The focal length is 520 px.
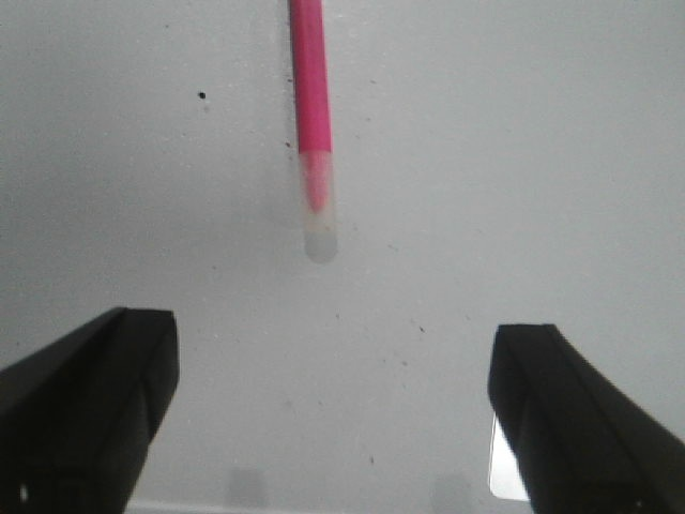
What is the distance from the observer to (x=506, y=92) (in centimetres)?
24.9

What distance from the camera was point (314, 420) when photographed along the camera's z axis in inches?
9.30

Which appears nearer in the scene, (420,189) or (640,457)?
(640,457)

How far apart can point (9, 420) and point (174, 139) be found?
0.194 meters

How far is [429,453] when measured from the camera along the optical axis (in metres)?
0.235

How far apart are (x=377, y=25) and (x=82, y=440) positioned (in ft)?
0.748

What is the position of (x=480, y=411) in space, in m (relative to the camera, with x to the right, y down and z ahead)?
(0.061, 0.080, 0.236)

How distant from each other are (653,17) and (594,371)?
9.03 inches

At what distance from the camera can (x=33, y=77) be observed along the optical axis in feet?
0.826

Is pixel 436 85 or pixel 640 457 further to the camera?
pixel 436 85

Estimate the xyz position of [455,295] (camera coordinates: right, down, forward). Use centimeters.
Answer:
(5.1, 2.8, 24.1)

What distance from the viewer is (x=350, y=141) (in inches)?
9.74

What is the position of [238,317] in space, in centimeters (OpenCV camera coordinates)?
(-4.8, 3.8, 24.0)

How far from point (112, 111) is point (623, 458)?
24.6 centimetres

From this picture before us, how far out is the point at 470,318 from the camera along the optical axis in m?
0.240

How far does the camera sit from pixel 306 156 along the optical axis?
0.241 m

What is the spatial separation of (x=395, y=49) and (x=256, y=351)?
15.6 cm

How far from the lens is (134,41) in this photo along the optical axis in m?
0.253

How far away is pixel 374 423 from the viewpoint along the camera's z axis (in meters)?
0.236

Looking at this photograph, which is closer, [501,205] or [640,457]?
[640,457]

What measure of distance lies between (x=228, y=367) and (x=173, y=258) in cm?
5.6
